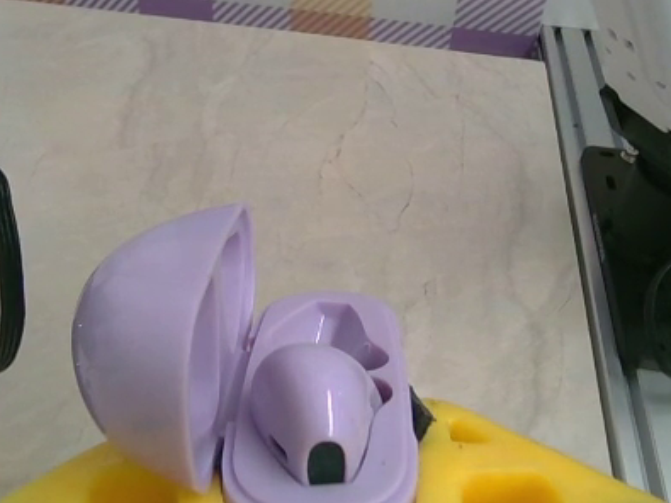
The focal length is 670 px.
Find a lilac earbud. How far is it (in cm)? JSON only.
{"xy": [315, 403], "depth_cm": 6.5}
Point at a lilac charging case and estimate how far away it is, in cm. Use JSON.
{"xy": [167, 344], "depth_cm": 6.3}
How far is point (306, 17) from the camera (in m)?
0.730
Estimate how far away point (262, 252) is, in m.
0.435
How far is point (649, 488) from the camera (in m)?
0.330
